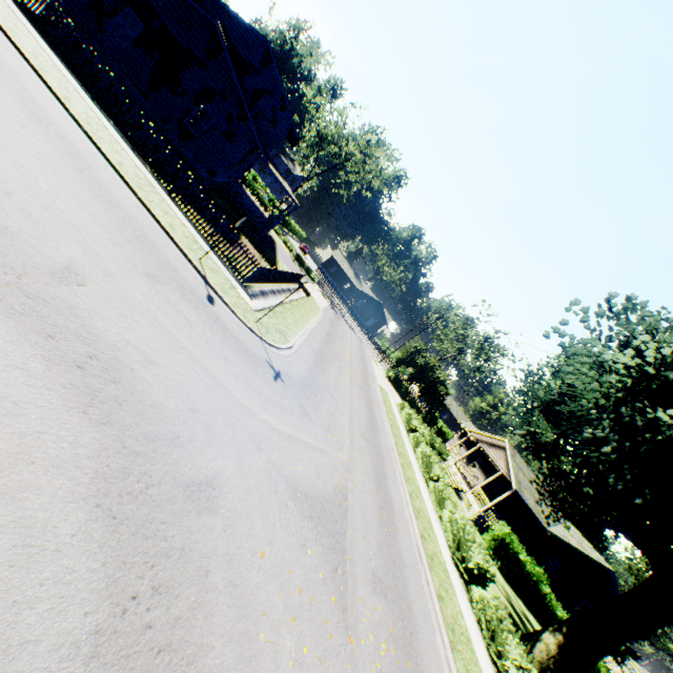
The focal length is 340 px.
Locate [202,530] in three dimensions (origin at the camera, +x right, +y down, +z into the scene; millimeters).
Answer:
(-1980, 2865, 4969)

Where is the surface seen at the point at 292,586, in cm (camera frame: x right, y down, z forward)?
(-75, 431, 580)

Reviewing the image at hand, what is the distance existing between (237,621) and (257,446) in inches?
137

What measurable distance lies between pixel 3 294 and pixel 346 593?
8.00m

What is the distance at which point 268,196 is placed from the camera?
60500mm

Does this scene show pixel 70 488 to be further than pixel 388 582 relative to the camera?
No

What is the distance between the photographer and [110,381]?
532cm

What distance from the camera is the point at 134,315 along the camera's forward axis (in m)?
6.94

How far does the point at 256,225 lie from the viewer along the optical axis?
108ft

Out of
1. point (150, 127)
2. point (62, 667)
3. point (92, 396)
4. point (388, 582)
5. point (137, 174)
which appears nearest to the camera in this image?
point (62, 667)

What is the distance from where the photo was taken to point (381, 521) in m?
11.2

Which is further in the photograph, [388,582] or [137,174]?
[137,174]

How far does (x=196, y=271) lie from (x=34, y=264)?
6.10m

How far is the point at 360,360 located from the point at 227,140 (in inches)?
857

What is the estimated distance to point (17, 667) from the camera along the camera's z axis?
2672mm

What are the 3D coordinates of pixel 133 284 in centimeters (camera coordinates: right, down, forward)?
(-464, -119, 768)

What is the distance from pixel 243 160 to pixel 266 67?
895 cm

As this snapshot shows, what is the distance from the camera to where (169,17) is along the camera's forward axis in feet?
57.5

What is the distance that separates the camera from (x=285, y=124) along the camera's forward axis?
94.6ft

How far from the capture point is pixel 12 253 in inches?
209

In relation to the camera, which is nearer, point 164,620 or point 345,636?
point 164,620

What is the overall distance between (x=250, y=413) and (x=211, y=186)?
74.0 feet

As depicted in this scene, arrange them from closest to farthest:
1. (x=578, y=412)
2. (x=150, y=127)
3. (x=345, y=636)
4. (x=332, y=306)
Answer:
1. (x=345, y=636)
2. (x=150, y=127)
3. (x=578, y=412)
4. (x=332, y=306)
